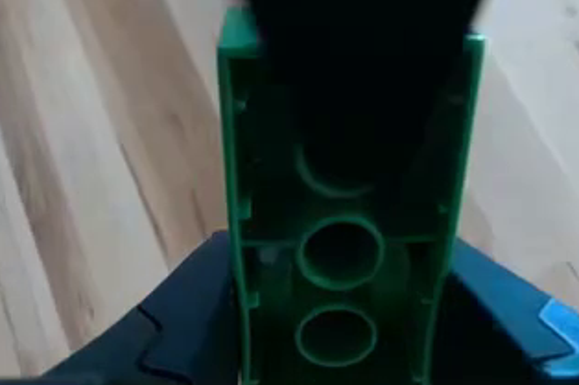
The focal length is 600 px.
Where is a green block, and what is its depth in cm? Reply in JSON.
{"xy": [340, 245], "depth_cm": 8.8}
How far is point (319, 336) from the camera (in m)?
0.094
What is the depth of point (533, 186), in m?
0.265
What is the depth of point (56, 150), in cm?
24.9
